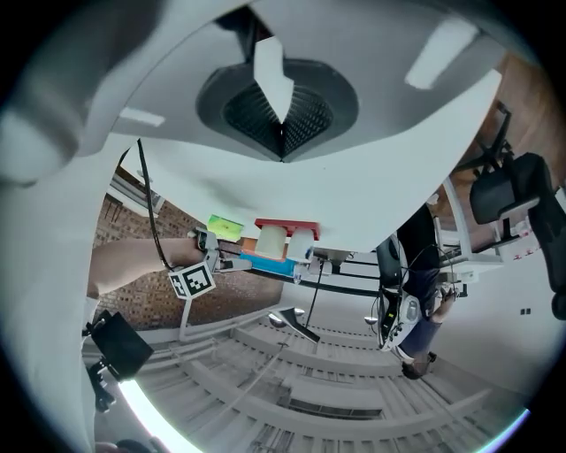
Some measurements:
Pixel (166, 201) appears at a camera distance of 155cm.
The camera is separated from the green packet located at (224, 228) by 49cm.
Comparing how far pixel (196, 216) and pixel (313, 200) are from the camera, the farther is pixel (196, 216).
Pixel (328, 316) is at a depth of 450cm.
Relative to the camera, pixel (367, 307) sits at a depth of 413cm.
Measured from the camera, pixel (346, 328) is 412cm away.
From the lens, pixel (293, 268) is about 104cm away.
